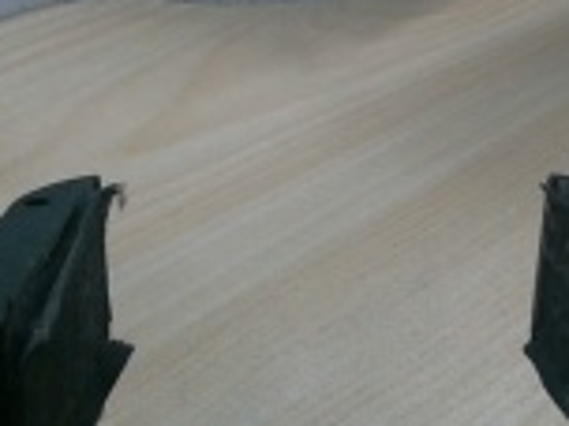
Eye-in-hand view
Of the spot at (28, 285) and the spot at (132, 173), which lies nearer to the camera?
Answer: The spot at (28, 285)
Which would the camera see as farther away: the spot at (248, 147) or the spot at (151, 297)?
Answer: The spot at (248, 147)
How far away from the viewer does the spot at (432, 312) sit?
Answer: 15.8 cm
Can you see whether the spot at (466, 304) or the spot at (5, 330) is farther from the camera?
Answer: The spot at (466, 304)
Could you tell me how far apart the spot at (132, 173) and the spot at (466, 304) really are?
Answer: 7.9 cm
